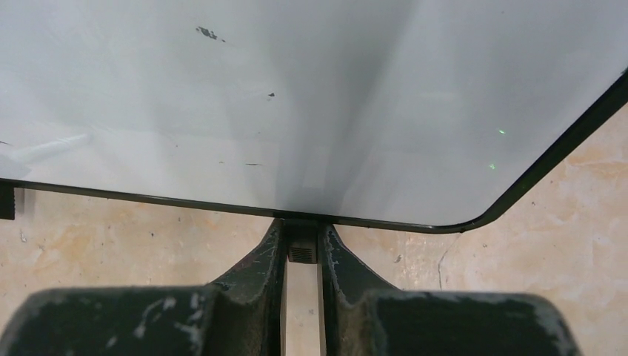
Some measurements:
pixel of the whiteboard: (296,96)
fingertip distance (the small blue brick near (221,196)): can't see any small blue brick
